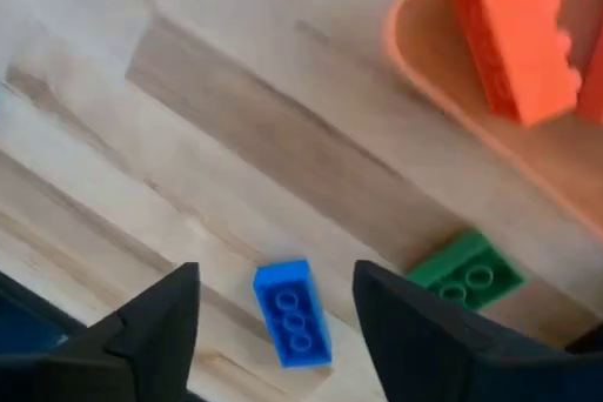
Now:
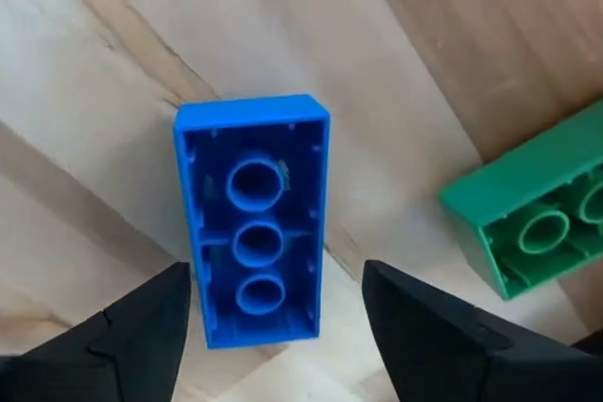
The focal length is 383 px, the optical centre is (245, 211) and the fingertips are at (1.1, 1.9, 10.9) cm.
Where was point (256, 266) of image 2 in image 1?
[293, 328]
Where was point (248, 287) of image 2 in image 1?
[295, 340]
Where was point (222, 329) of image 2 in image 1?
[287, 357]
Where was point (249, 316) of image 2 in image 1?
[298, 352]
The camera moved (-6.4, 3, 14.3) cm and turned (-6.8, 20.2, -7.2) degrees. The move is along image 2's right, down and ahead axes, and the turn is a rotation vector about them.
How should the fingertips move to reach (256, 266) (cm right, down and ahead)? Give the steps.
Same point in image 1: (293, 328)
Lens distortion: small
With the camera's turn undone = (293, 328) rotated by (6.8, -20.2, 7.2) degrees = (145, 278)
Shift in x = 145 - 256 = -111 px
Pixels from centre = 145 - 245 = -100 px
Depth = (focal length * move right - pixels from centre * move ahead) / shift = (383 * (-6.4) - (-100) * 14.3) / (-111) = (-2451.2 - (-1430)) / (-111) = -1021.2 / (-111) = 9.2 cm
Right of the camera = (x - centre x) * depth / focal length = (256 - 245) * 9.2 / 383 = 0.3 cm
Down from the camera = (y - centre y) * depth / focal length = (266 - 211) * 9.2 / 383 = 1.3 cm
From the fingertips = (right, down, depth) - fingertips = (0.3, 1.3, 9.2) - (1.1, 1.9, 10.9) = (-0.8, -0.6, -1.7) cm
Is that point where the fingertips would close? maybe
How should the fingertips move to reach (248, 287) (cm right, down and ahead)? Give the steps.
Same point in image 1: (295, 340)
Lens distortion: small
With the camera's turn undone = (295, 340) rotated by (6.8, -20.2, 7.2) degrees = (145, 290)
Shift in x = 145 - 248 = -103 px
Pixels from centre = 145 - 245 = -100 px
Depth = (focal length * move right - pixels from centre * move ahead) / shift = (383 * (-6.4) - (-100) * 14.3) / (-103) = (-2451.2 - (-1430)) / (-103) = -1021.2 / (-103) = 9.9 cm
Right of the camera = (x - centre x) * depth / focal length = (248 - 245) * 9.9 / 383 = 0.1 cm
Down from the camera = (y - centre y) * depth / focal length = (287 - 211) * 9.9 / 383 = 2.0 cm
From the fingertips = (right, down, depth) - fingertips = (0.1, 2.0, 9.9) - (1.1, 1.9, 10.9) = (-1.0, 0.1, -1.0) cm
Is that point where the fingertips would close? yes
